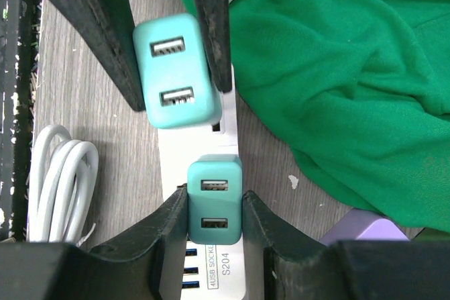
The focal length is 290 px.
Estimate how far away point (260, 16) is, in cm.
17.7
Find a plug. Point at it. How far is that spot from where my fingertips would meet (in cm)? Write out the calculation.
Where the fingertips would meet: pixel (213, 195), depth ~ 14.9 cm
Plug: pixel (182, 103), depth ~ 10.3 cm
Ahead = object depth - fingertip depth = 10.3 - 14.9 = -4.6 cm
Right of the fingertips ~ -1.0 cm
Down from the fingertips ~ -3.8 cm
Straight-line distance = sqrt(ahead**2 + right**2 + down**2) = sqrt((-4.6)**2 + (-1.0)**2 + (-3.8)**2) = 6.0 cm
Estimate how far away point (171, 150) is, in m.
0.177
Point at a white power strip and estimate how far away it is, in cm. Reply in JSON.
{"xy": [186, 143], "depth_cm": 17.6}
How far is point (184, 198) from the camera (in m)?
0.128
